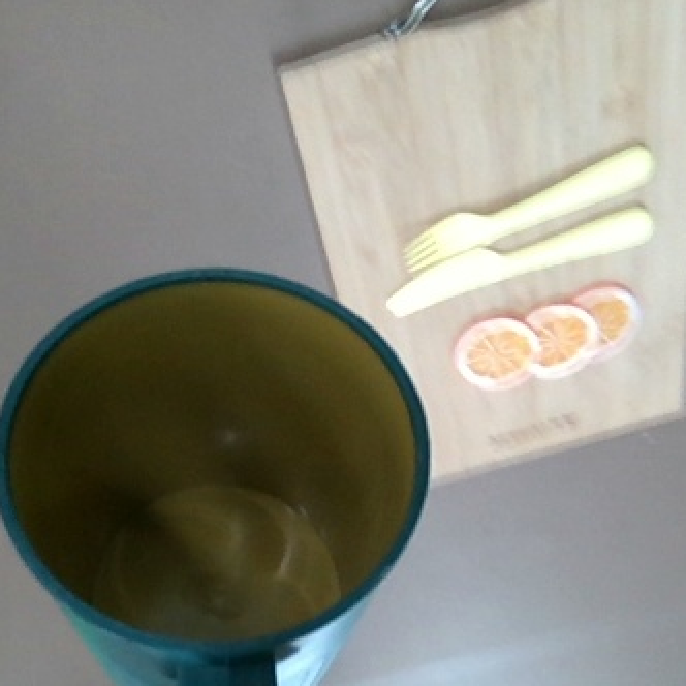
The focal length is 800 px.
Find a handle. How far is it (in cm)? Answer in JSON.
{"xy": [622, 170], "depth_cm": 48.6}
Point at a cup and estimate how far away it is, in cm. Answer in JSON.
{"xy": [209, 459], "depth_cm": 20.0}
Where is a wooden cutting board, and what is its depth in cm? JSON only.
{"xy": [461, 114], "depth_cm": 46.0}
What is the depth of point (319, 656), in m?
0.15
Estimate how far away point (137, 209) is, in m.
0.49
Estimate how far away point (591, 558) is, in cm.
75.2
